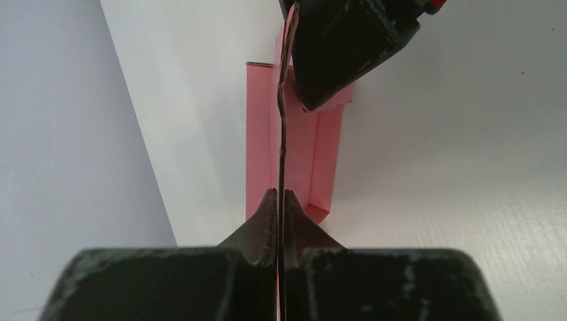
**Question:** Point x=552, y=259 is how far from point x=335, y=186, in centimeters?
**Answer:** About 14.1 cm.

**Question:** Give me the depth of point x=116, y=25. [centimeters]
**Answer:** About 53.3 cm.

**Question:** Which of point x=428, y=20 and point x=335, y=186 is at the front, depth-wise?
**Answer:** Point x=428, y=20.

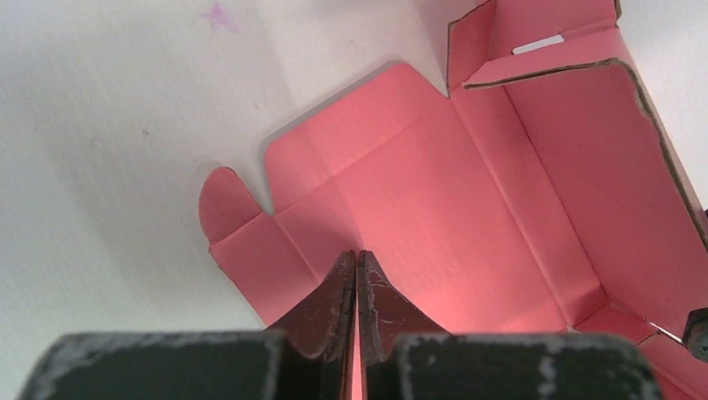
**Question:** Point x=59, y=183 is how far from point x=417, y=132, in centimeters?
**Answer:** About 11.8 cm.

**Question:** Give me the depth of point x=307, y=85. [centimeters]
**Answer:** About 14.4 cm.

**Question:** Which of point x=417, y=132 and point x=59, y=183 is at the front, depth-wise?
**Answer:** Point x=59, y=183.

